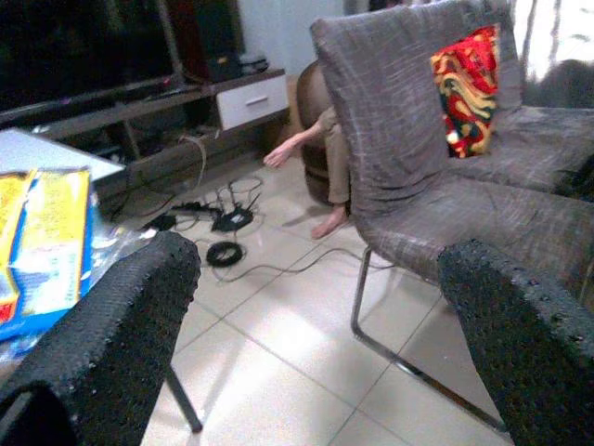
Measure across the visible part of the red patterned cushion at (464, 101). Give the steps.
True size ≈ 34.9 cm
Edges: (464, 38), (464, 157)
Apparent size = 157 - 38 = 119 px
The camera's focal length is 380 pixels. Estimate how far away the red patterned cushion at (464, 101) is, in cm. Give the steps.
Depth = focal length * true size / apparent size = 380 * 34.9 / 119 = 111.4 cm
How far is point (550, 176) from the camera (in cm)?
95.2
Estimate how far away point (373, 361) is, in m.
1.015
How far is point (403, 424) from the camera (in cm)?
86.9
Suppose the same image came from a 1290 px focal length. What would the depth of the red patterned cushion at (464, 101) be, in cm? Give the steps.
Depth = focal length * true size / apparent size = 1290 * 34.9 / 119 = 378.3 cm
